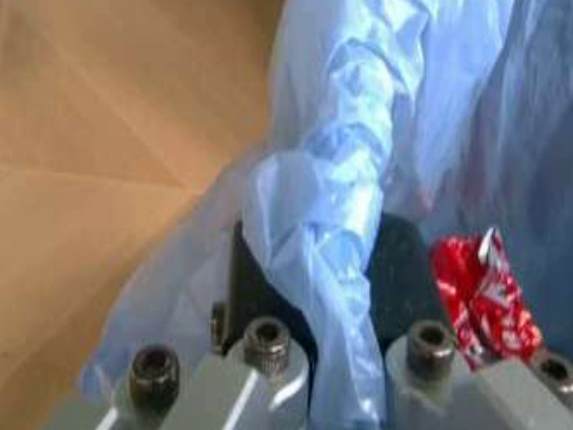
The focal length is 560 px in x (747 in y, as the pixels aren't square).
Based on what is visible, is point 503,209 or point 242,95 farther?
point 242,95

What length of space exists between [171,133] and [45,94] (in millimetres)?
132

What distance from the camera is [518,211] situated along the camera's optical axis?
0.21 m

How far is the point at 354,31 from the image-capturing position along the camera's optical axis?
103 millimetres

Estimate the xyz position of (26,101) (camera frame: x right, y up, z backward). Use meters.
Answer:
(-0.263, 0.087, -0.553)

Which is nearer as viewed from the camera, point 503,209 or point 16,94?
point 503,209

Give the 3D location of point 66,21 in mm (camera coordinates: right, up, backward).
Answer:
(-253, 167, -629)

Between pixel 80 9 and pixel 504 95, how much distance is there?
1.909 ft

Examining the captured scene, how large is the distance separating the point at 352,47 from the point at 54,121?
1.690 feet

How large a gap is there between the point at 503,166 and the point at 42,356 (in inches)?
14.71

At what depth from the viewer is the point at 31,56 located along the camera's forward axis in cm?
58.4

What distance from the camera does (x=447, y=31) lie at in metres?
0.15

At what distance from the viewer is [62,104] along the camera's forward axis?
0.57m

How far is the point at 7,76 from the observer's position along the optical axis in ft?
1.83

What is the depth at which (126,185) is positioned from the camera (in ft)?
1.80

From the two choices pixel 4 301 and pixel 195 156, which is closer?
pixel 4 301

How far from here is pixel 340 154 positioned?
9.5cm

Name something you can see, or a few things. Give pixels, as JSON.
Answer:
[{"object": "red wrapper", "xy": [482, 294]}]
